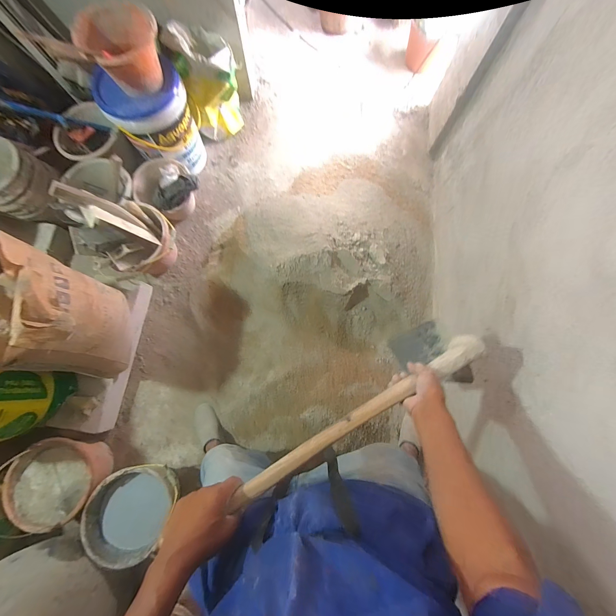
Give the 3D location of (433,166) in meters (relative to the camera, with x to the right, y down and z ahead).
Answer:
(0.615, -0.694, 1.389)

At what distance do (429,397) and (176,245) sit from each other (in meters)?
1.251

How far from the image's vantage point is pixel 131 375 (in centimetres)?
119.1

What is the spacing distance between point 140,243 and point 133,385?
0.590m

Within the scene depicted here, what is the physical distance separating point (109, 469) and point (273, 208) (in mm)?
1252

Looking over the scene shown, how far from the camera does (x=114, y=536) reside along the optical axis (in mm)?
947

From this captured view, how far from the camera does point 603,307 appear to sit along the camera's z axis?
0.534 meters

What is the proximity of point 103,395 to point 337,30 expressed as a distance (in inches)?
82.18

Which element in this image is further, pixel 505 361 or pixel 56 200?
pixel 56 200

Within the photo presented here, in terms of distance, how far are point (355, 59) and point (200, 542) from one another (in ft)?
6.741

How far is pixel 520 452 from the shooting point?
694 mm

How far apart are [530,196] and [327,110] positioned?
1.156 meters

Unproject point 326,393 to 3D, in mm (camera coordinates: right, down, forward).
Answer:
(66, 307, 1023)

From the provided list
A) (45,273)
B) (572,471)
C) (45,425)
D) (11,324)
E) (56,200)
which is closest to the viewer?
(572,471)

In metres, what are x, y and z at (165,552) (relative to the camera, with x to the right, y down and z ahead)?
(-0.187, 0.320, 0.372)

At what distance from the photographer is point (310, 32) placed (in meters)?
1.529

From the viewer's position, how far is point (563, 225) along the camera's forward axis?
2.096ft

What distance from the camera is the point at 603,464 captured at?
1.672 ft

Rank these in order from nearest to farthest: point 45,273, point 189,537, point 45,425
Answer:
point 189,537 → point 45,273 → point 45,425

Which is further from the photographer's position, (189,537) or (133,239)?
(133,239)

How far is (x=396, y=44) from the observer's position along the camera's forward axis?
1.536 meters

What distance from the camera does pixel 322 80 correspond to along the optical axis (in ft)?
4.971

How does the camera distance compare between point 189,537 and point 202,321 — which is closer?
point 189,537
